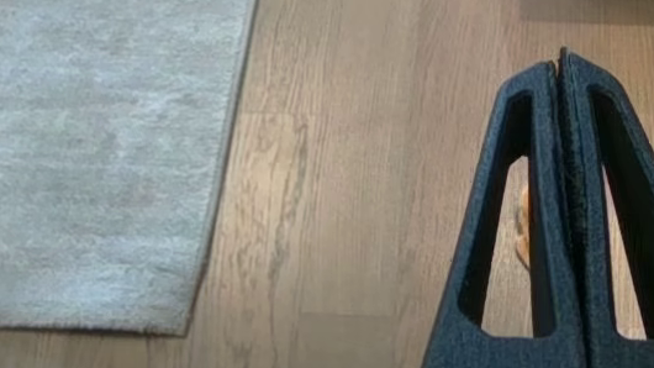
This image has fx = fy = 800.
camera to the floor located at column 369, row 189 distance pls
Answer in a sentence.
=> The depth of the floor located at column 369, row 189 is 1.17 meters.
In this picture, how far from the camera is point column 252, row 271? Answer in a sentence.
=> In camera coordinates, point column 252, row 271 has a depth of 1.16 meters.
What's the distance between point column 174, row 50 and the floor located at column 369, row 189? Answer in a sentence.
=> The 3D distance between point column 174, row 50 and the floor located at column 369, row 189 comes to 0.39 meters.
